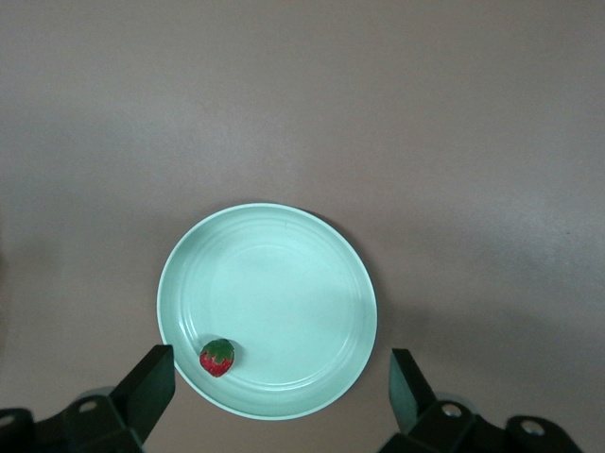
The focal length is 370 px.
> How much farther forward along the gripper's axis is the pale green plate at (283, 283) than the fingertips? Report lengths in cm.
17.7 centimetres
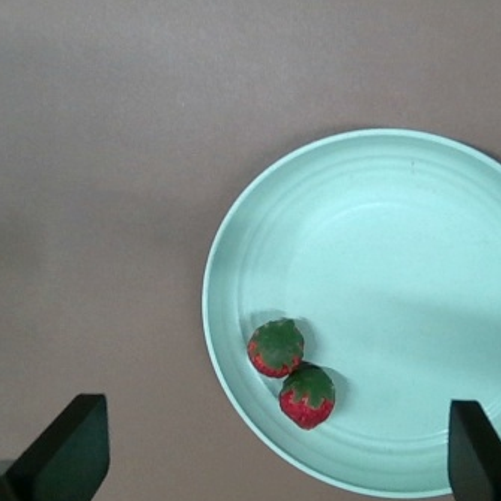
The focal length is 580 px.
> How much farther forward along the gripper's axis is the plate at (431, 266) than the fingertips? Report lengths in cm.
14.9 centimetres
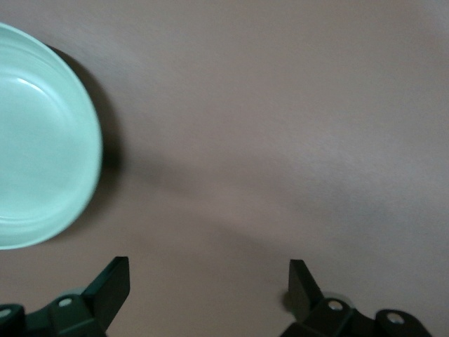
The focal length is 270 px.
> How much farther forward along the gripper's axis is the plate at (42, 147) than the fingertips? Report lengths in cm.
9.8 centimetres
